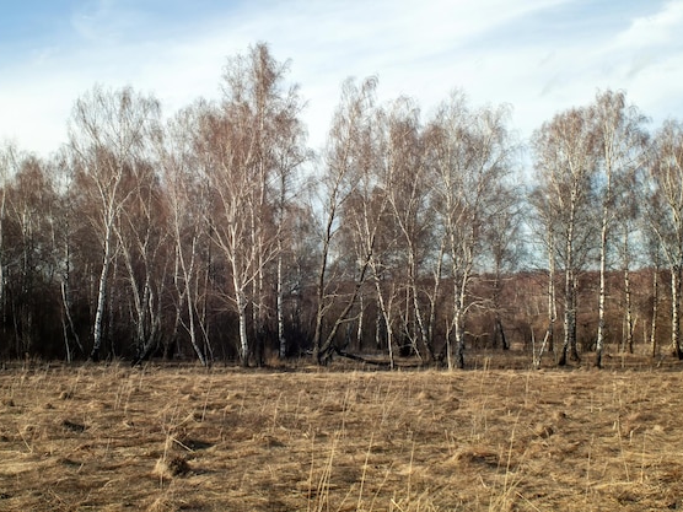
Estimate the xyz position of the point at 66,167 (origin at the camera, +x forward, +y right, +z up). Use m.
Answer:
(29.27, -14.36, 4.63)

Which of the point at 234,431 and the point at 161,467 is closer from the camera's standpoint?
the point at 161,467

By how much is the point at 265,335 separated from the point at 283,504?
68.9 feet

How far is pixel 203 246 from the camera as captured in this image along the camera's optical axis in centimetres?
2822

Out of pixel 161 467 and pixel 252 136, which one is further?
pixel 252 136

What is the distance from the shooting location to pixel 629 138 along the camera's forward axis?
22665mm

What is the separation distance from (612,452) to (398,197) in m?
15.4

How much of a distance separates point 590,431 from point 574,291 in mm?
18470

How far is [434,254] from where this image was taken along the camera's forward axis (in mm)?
28569

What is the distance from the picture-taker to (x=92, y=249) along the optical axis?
2940cm

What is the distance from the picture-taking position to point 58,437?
22.8 ft

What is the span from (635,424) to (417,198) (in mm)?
14463

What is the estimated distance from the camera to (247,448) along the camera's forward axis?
259 inches

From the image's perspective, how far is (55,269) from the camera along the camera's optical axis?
3045cm

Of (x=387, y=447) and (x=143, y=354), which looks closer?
(x=387, y=447)

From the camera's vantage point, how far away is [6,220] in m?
29.0

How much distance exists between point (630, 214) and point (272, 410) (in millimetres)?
22776

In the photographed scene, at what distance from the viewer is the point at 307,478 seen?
18.0ft

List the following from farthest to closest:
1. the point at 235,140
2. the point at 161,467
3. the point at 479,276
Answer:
the point at 479,276, the point at 235,140, the point at 161,467

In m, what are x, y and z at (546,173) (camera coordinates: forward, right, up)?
(23.73, 8.47, 3.41)

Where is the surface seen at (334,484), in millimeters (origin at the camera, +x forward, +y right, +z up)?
(5254, -64, -2117)

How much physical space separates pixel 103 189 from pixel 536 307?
37.8 meters

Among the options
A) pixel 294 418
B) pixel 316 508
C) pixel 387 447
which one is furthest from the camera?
pixel 294 418
